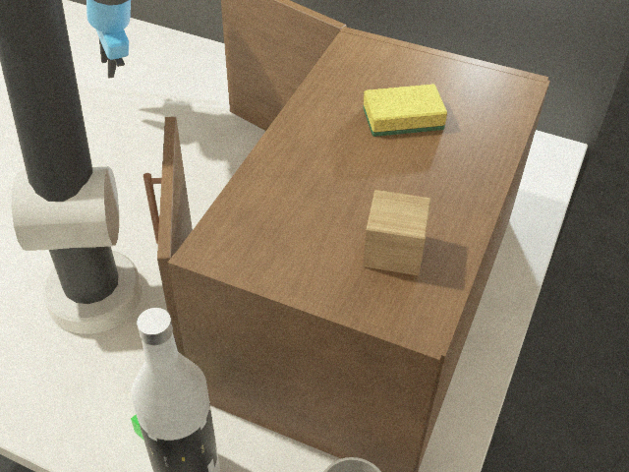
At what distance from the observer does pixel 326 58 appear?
3.427 feet

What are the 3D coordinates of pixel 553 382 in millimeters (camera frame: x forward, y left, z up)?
(2061, -632, -385)

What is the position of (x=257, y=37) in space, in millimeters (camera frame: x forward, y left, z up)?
(1218, 90, 311)

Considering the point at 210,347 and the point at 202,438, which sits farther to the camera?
the point at 210,347

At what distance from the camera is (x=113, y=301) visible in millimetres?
1049

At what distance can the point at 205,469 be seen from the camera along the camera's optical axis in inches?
33.97

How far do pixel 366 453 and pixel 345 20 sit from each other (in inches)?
31.14

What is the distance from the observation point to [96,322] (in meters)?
1.03

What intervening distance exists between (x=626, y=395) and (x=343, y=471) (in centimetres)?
141.8

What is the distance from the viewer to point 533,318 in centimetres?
220.3

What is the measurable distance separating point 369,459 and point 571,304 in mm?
1491

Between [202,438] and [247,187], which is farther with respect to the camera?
[247,187]

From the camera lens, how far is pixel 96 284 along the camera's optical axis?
1.02m

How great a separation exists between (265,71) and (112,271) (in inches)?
16.71

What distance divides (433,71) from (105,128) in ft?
2.02

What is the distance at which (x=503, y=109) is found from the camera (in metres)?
0.97

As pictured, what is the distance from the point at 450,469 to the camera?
3.055 feet

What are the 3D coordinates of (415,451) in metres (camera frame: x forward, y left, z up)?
(0.854, -0.110, -0.237)

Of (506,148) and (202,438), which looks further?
(506,148)

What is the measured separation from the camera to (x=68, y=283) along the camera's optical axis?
1019mm

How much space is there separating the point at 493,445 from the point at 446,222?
1.25 m
